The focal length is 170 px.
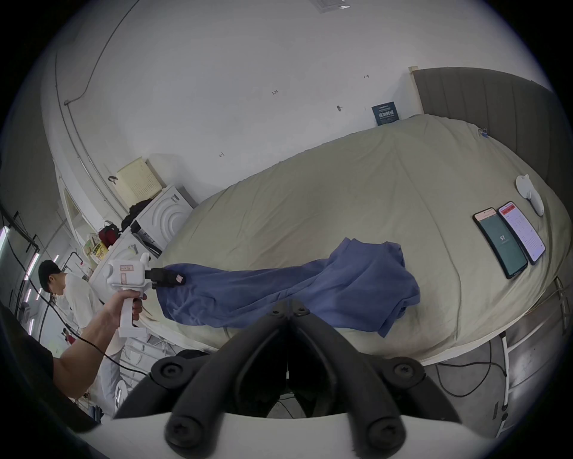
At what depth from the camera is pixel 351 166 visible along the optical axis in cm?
58.7

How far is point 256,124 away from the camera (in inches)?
42.19

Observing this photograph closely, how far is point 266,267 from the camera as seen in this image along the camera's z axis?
1.382 ft

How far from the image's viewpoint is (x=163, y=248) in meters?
1.17

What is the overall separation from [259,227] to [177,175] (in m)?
1.47

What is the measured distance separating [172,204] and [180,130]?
68.0cm

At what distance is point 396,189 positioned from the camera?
1.283ft

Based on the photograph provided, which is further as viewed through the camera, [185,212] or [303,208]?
[185,212]

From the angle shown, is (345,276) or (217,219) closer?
(345,276)

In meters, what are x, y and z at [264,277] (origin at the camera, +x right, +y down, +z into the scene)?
(-0.046, 0.101, 0.349)

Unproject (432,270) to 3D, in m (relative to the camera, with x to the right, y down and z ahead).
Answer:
(0.252, 0.071, 0.215)

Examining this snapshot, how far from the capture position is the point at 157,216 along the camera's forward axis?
3.854 feet

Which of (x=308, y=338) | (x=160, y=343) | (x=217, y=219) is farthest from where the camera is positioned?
(x=160, y=343)

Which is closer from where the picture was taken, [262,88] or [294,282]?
[294,282]

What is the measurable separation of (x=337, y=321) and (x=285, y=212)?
1.356 ft

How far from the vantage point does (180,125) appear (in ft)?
3.62

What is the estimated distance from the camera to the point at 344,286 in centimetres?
23.2

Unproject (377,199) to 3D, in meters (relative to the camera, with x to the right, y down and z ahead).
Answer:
(0.240, -0.080, 0.402)

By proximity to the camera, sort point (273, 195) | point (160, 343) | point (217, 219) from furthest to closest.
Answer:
1. point (160, 343)
2. point (217, 219)
3. point (273, 195)

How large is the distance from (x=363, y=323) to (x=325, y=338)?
0.17m

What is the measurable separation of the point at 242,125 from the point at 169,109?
2.441 feet

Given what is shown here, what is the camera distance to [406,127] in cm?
62.3

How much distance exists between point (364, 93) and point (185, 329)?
1517mm
